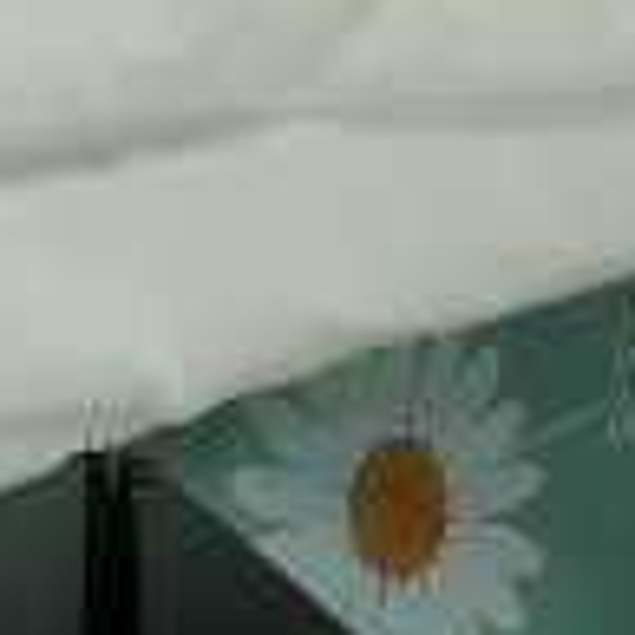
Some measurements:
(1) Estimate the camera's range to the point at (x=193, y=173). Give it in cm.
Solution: 39.7
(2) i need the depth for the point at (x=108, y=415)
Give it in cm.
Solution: 37.9
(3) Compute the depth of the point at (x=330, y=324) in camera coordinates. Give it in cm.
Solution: 41.7
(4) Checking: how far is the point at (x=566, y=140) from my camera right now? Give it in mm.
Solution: 468
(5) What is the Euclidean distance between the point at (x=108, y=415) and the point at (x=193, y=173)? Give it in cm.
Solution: 6.6
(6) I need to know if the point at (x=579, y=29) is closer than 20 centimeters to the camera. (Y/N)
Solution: N
